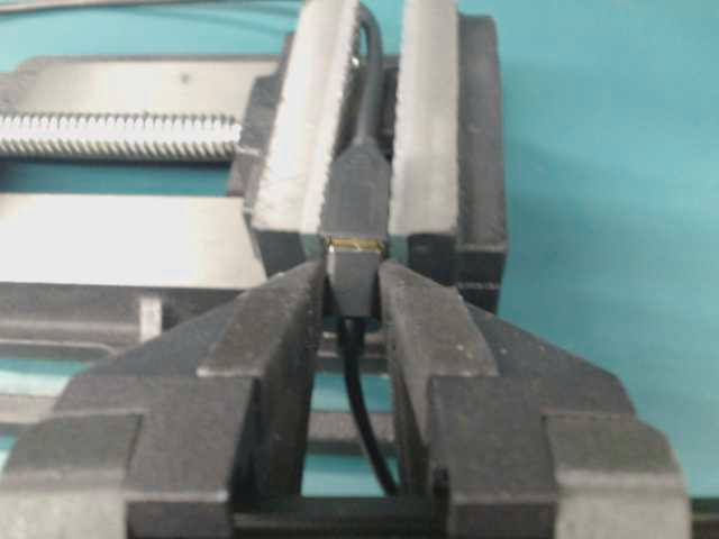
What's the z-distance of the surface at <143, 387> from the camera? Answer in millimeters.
87 millimeters
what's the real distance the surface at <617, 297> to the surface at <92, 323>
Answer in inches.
6.8 inches
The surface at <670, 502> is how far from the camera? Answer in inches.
2.8 inches
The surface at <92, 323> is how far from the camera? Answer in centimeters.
22.9 centimeters
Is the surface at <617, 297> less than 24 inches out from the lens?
yep
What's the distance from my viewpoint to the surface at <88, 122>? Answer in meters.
0.246 meters
